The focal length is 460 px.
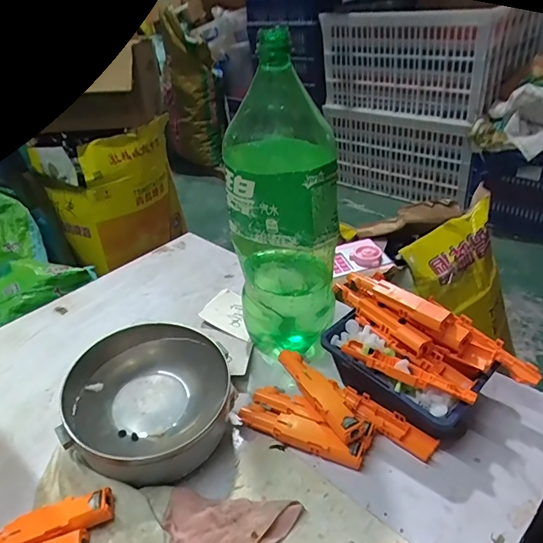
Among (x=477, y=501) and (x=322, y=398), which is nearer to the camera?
(x=477, y=501)

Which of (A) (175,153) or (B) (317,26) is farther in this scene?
(A) (175,153)

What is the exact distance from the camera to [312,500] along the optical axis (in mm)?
381

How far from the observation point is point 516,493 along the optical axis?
373mm

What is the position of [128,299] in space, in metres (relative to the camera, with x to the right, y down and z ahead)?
(-0.196, 0.038, 0.633)

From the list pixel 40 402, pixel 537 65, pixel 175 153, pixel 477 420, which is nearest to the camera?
pixel 477 420

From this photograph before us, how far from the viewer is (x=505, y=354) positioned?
424mm

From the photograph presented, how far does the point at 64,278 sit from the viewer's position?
2.268 feet

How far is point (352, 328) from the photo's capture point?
0.46 metres

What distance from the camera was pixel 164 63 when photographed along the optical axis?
2104mm

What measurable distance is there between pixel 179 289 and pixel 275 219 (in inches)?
10.68

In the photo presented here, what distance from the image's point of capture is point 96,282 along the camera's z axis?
671 mm

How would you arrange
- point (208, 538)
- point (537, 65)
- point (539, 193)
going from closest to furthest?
point (208, 538)
point (537, 65)
point (539, 193)

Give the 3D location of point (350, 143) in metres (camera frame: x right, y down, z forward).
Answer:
(0.343, -0.556, 2.011)

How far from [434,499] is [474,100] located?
1.48 m

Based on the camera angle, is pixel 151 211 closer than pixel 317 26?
Yes

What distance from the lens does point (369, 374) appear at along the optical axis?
0.42m

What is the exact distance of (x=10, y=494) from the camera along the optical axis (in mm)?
403

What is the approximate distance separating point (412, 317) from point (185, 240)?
1.394 ft

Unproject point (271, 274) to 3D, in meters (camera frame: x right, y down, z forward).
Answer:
(0.000, 0.004, 0.554)

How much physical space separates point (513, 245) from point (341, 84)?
905 millimetres

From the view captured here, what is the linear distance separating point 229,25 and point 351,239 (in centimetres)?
160.3

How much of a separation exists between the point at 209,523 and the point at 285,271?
0.28 meters
